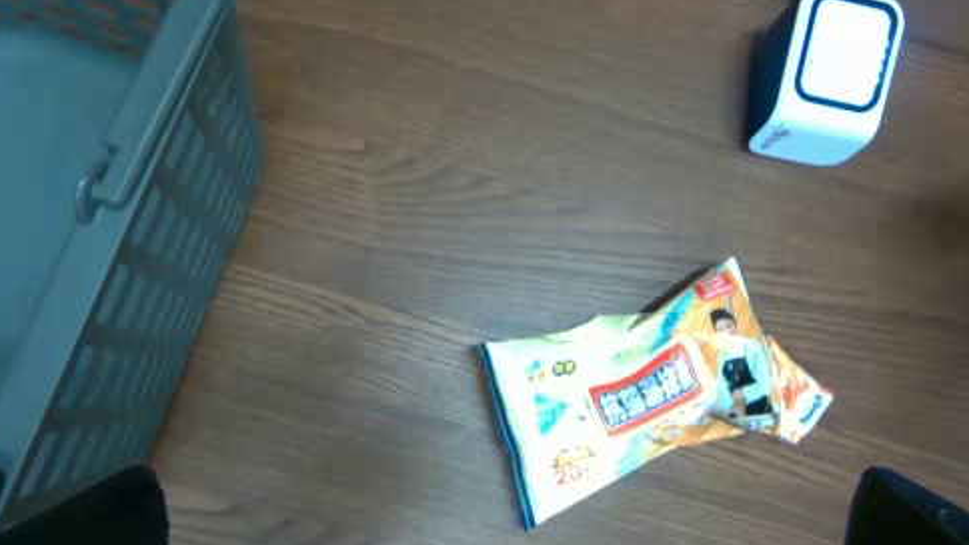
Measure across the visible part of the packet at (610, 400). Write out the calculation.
True size ≈ 21.3 cm
Opposite edges: (504, 435), (776, 346)
Size in pixels = √((776 − 504)² + (435 − 346)²) = 286 px
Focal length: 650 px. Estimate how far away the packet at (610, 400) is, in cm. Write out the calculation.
Distance = focal length × true size / size in pixels = 650 × 21.3 / 286 = 48.4 cm
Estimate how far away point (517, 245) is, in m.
0.522
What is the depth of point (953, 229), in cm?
58.1
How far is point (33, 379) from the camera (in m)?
0.224
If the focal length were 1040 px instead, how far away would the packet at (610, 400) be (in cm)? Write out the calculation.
Distance = focal length × true size / size in pixels = 1040 × 21.3 / 286 = 77.5 cm
